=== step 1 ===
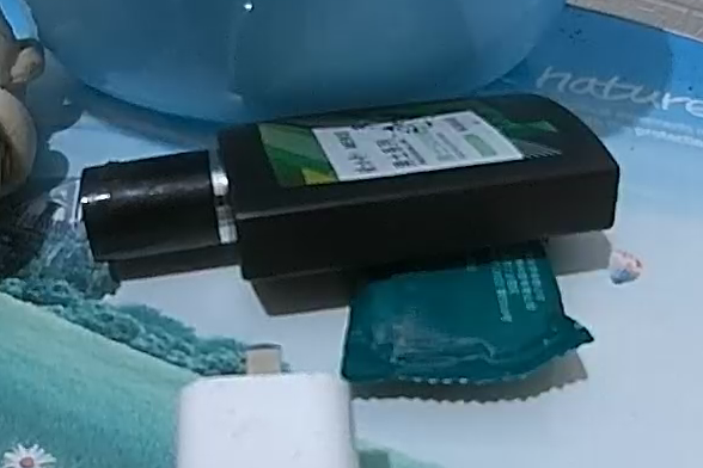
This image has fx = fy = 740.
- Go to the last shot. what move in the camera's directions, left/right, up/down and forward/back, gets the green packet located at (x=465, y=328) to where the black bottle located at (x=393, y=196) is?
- Left 1.5 centimetres / up 2.7 centimetres / back 0.3 centimetres
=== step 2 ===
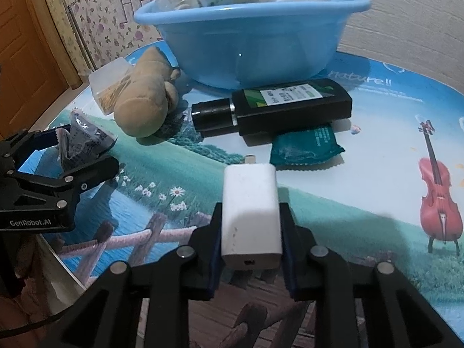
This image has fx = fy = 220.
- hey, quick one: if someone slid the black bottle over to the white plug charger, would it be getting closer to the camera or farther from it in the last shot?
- Closer
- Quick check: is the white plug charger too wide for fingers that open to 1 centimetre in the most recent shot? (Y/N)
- Y
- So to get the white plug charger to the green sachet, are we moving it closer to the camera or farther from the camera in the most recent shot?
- Farther
